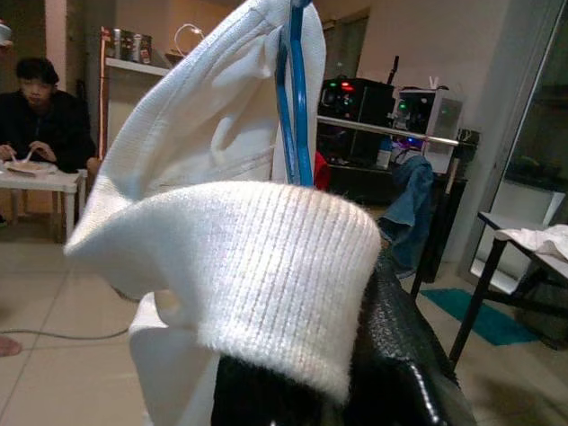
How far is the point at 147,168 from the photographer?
0.504ft

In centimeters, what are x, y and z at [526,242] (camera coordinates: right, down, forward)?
(56.1, 6.8, 83.6)

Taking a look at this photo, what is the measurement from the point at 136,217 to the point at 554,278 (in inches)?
33.59

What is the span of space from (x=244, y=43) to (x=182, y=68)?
0.083 feet

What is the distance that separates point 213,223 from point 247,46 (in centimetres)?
9.9

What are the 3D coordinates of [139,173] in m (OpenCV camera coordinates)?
(-0.061, -0.016, 0.152)

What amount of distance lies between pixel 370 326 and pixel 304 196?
2.6 centimetres

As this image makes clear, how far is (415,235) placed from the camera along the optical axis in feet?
3.385

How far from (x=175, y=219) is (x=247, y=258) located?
0.059 ft

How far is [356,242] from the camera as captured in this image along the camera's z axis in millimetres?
59

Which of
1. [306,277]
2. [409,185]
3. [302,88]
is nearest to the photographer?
[306,277]

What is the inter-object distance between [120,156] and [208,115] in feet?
0.130

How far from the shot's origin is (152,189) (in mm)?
156

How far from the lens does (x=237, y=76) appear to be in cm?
14.1

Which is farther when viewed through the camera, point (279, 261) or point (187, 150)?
point (187, 150)

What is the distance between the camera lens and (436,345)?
2.43 inches

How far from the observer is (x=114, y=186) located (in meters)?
0.149

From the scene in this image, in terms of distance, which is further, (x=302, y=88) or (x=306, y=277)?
(x=302, y=88)

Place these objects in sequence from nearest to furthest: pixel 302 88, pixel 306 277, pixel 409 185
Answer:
pixel 306 277, pixel 302 88, pixel 409 185

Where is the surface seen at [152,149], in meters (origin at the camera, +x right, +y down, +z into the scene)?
(-0.055, -0.027, 0.151)

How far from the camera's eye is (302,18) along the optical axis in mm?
127

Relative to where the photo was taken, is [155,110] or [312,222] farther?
[155,110]

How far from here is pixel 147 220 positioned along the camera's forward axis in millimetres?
73
